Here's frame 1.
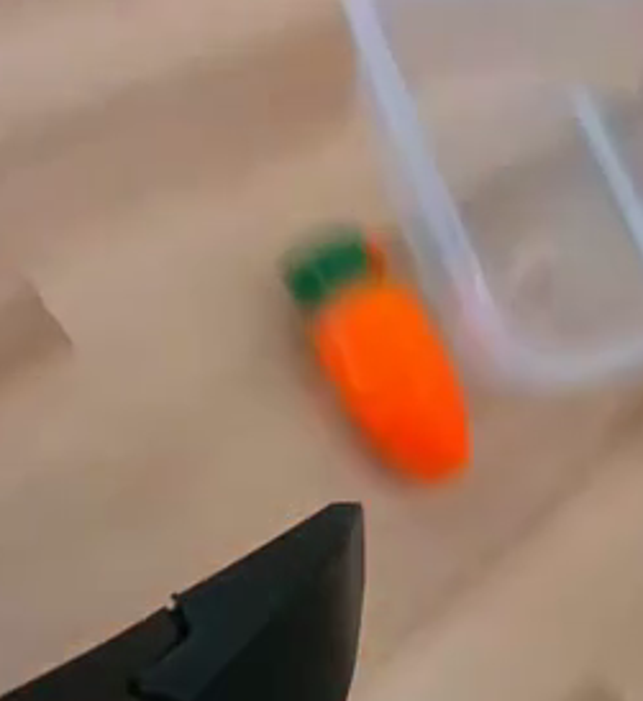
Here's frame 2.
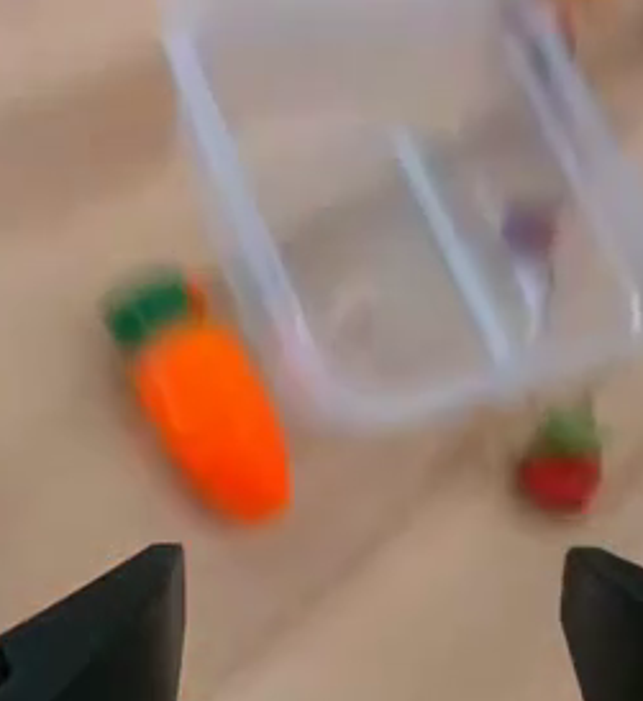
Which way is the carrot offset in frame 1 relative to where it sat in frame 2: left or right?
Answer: right
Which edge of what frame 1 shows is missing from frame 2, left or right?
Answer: left
